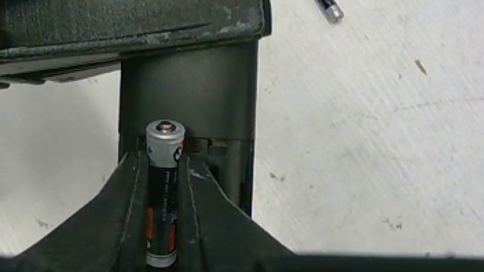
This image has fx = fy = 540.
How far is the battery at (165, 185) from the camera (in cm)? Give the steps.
Real span ~ 4.1 cm
Edge pixels: (165, 120), (165, 267)
Span in the image = 267 - 120 = 147 px
Depth = focal length * real span / span in the image = 540 * 4.1 / 147 = 15.1 cm
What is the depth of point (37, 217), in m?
0.356
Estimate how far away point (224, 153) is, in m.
0.150
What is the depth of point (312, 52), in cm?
38.5
